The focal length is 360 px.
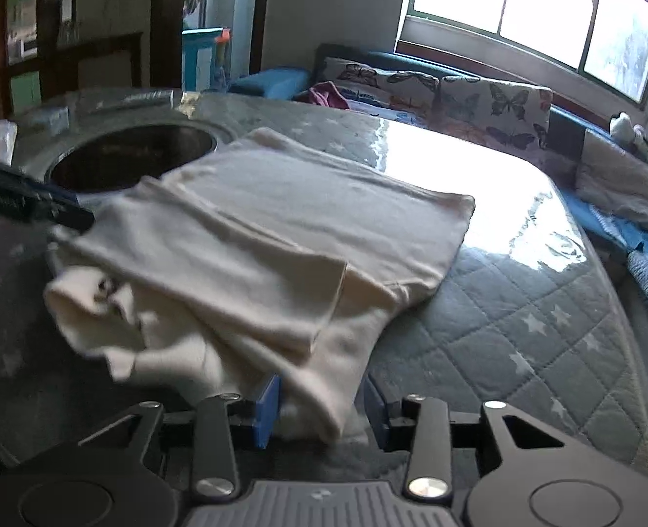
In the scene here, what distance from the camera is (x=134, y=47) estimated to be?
199.3 centimetres

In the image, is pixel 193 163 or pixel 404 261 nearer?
pixel 404 261

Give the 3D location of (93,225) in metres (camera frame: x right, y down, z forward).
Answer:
(-0.187, -0.035, 0.253)

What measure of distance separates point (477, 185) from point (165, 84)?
2.64 meters

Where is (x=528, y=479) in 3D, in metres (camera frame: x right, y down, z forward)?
(0.038, 0.039, 0.051)

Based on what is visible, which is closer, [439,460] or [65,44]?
[439,460]

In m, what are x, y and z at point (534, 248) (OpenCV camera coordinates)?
(0.229, -0.021, 0.352)

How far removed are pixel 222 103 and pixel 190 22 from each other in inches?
137.66

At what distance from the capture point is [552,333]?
24.9cm

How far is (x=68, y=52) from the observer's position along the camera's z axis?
192.0cm

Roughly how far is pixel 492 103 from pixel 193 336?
1.94m

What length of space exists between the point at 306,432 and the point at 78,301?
0.15m

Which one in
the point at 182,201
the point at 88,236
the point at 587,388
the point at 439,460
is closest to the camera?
the point at 439,460

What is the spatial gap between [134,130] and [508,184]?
1.932ft

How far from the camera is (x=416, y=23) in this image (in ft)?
7.04

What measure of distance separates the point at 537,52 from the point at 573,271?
2.74 metres

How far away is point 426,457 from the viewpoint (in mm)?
65

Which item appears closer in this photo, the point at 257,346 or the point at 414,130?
the point at 257,346

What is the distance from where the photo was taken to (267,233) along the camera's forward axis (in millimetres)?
281

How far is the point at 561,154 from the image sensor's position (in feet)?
5.58

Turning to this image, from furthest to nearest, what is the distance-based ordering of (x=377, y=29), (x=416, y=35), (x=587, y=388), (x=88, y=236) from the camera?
(x=416, y=35) > (x=377, y=29) > (x=88, y=236) > (x=587, y=388)

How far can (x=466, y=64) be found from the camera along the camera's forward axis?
77.44 inches

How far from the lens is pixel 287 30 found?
6.099 feet
